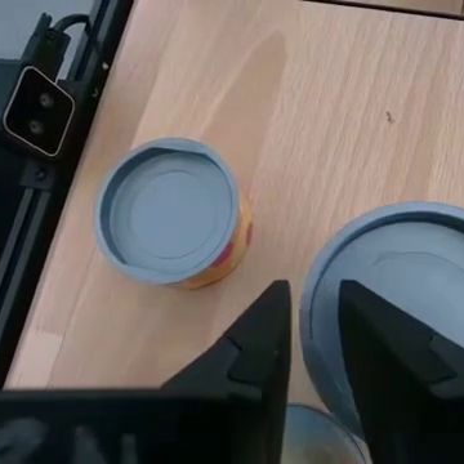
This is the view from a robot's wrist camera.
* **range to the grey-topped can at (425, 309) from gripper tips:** 0.028 m
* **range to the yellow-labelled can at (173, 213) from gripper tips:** 0.099 m
